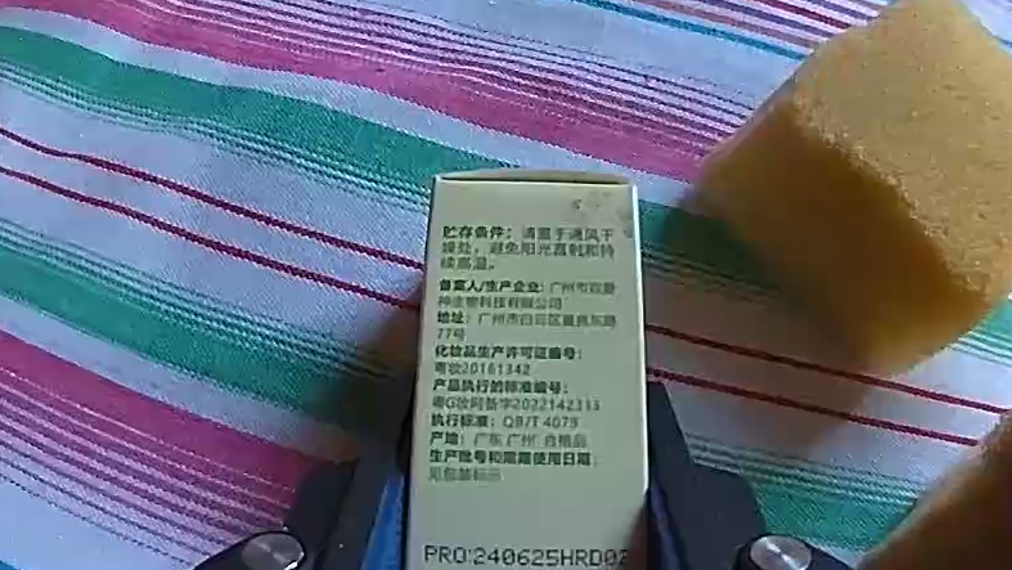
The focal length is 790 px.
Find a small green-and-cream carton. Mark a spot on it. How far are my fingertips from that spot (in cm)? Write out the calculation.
Where the fingertips would meet: at (528, 410), depth ≈ 12.9 cm
Small green-and-cream carton: at (529, 427), depth ≈ 9.8 cm
Ahead = object depth - fingertip depth = 9.8 - 12.9 = -3.1 cm
Right of the fingertips ≈ 0.0 cm
Down from the fingertips ≈ -0.7 cm
Total distance = √(ahead² + right² + down²) = √((-3.1)² + 0.0² + (-0.7)²) = 3.2 cm
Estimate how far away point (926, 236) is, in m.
0.115
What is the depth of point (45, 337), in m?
0.123
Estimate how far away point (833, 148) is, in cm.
12.1
